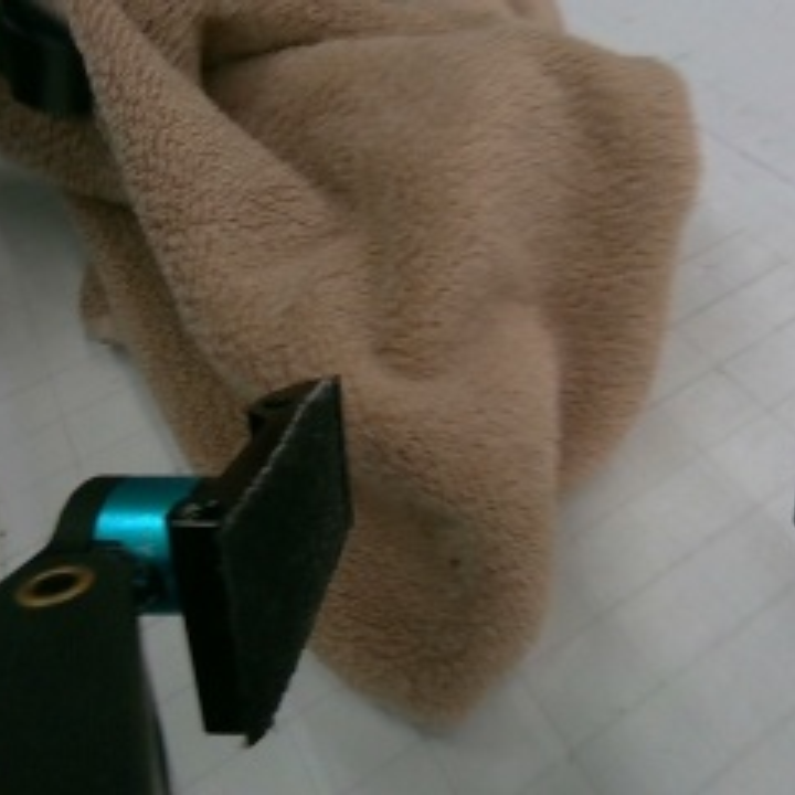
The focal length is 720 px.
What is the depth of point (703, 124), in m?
0.28
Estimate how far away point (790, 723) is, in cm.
14.5
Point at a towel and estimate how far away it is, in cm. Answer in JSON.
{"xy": [375, 180], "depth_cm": 15.4}
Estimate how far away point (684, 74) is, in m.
0.30
